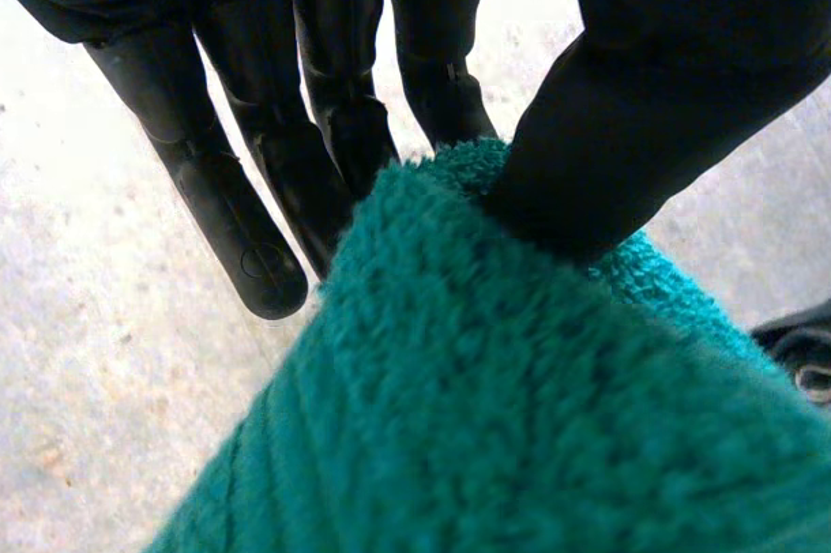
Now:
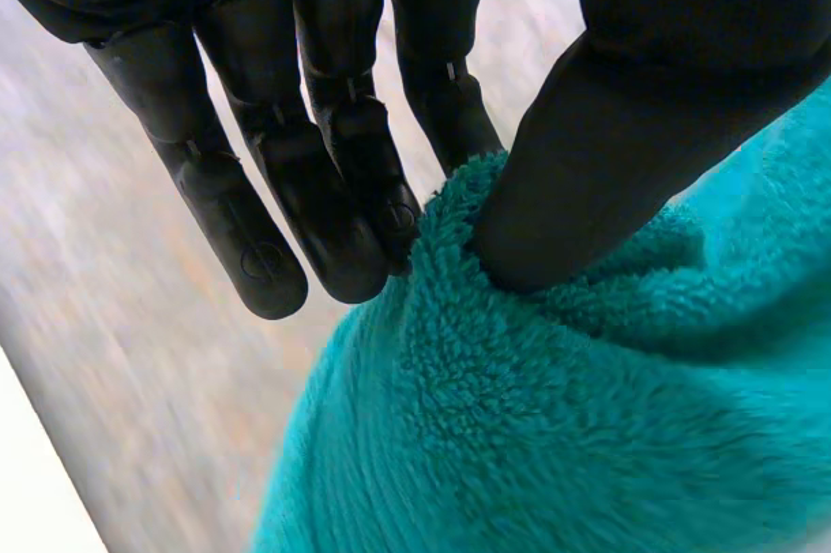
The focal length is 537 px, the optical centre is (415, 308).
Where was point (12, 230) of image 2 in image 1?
out of view
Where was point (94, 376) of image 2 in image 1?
out of view
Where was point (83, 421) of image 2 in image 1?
out of view
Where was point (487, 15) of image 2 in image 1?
hidden
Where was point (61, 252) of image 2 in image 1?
out of view
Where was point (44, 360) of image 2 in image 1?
out of view
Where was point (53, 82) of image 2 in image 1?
out of view
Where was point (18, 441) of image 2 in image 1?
out of view
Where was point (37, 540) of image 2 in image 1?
out of view
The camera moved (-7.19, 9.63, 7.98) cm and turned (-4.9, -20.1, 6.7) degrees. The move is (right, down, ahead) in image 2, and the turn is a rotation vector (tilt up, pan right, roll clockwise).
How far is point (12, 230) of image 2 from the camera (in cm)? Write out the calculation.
Match in image 1: out of view, so can't triangulate
Depth by eye ≈ 60.3 cm
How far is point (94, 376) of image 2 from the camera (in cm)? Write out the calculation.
Match in image 1: out of view, so can't triangulate
Depth by eye ≈ 58.0 cm
